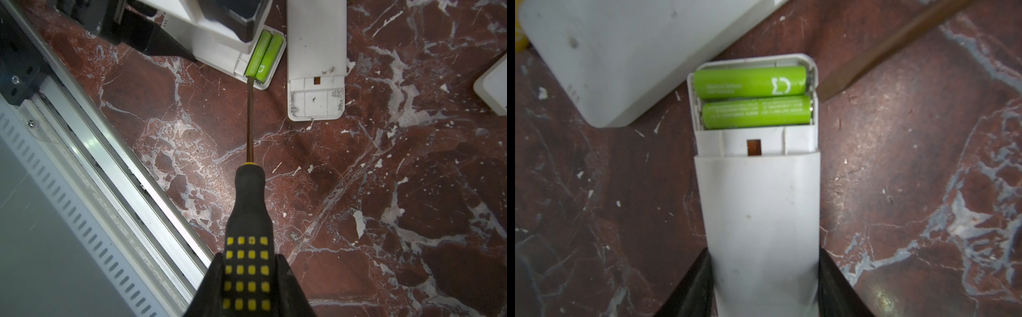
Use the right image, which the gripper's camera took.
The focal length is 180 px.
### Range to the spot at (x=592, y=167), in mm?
99 millimetres.

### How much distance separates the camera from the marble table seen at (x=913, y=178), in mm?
84 millimetres.

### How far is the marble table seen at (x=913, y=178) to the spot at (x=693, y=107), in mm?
105 millimetres.

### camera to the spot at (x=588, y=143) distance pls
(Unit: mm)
96 millimetres.

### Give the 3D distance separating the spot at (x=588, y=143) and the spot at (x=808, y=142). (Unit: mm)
116 millimetres.

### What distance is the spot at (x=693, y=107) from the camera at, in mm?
75 millimetres.

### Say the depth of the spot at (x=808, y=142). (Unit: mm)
71 millimetres.

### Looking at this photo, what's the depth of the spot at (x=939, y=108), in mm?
77 millimetres.

